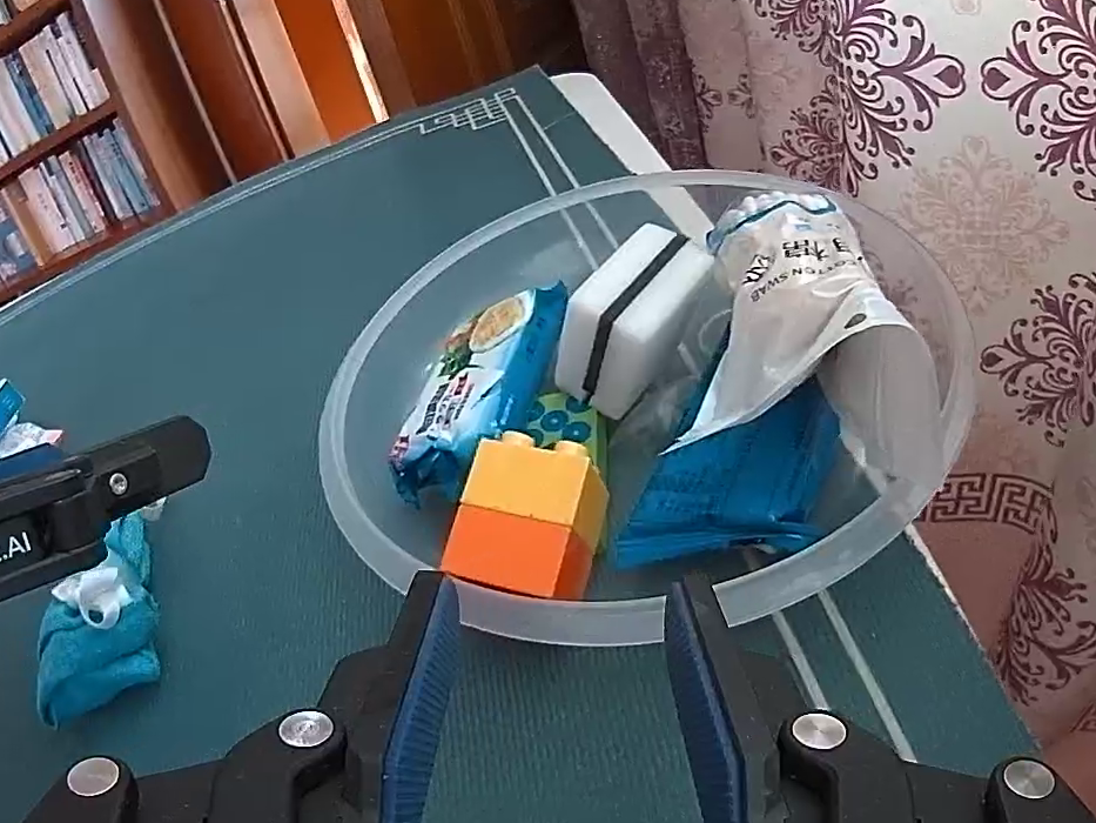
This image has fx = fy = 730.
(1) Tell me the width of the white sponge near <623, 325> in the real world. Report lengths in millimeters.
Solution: I'd estimate 35 millimeters.
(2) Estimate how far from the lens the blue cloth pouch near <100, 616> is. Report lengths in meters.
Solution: Roughly 0.204 meters from the viewpoint.
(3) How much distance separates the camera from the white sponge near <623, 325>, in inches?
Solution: The white sponge near <623, 325> sits about 8.5 inches away.
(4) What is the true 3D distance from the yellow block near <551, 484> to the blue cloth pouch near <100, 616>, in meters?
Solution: 0.164 meters or so.
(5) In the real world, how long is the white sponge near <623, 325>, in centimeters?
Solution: It comes to about 6.4 centimeters.
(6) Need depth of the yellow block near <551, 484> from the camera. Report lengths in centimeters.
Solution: Its depth is about 18.5 centimeters.
